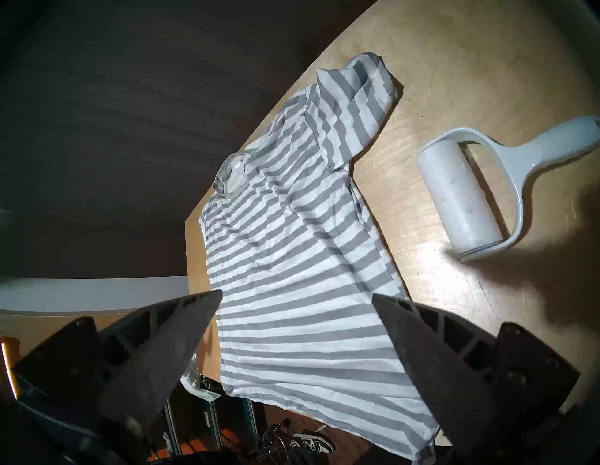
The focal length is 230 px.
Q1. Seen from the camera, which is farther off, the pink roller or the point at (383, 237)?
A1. not in frame

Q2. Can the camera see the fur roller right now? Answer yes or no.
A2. yes

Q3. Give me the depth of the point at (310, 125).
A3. 36.8 centimeters

